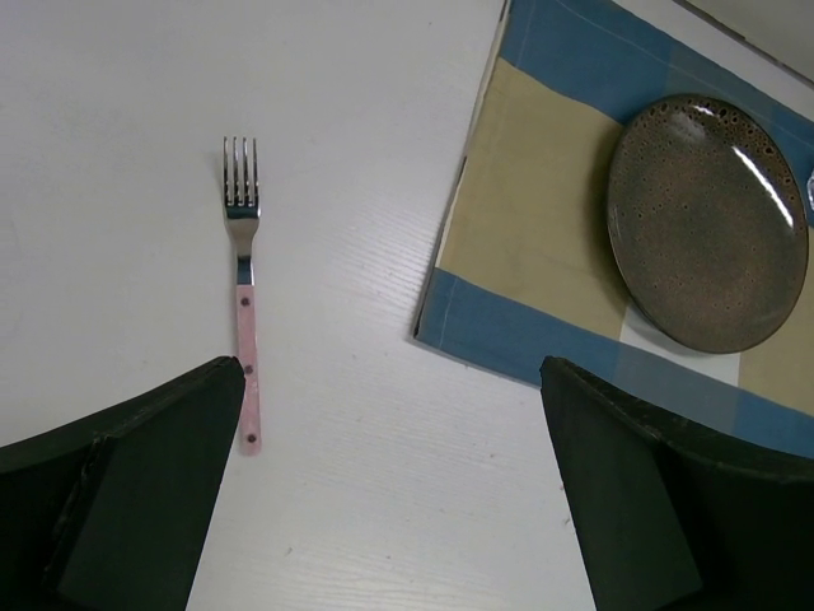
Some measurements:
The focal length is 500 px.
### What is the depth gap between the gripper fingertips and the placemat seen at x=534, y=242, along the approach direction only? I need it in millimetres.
225 mm

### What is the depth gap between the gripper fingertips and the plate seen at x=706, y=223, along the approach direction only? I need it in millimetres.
278 mm

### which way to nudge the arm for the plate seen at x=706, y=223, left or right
right

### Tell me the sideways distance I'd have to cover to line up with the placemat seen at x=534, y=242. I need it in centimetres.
11.0 cm to the right

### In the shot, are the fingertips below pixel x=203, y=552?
no

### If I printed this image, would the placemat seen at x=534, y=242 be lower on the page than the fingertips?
no

